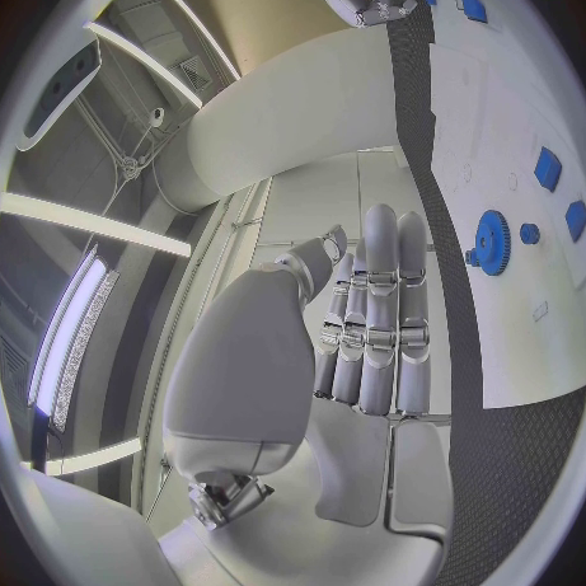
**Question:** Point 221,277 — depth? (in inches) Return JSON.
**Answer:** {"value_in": 66.3}

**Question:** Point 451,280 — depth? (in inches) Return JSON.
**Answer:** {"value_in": 9.9}

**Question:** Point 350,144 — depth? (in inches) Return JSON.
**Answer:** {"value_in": 40.0}

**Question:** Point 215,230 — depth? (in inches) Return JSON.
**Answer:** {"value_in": 68.1}

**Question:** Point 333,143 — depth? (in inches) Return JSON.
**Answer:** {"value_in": 40.6}

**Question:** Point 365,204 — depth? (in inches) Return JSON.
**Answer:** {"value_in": 46.0}

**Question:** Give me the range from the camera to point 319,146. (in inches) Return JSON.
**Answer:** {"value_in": 42.3}

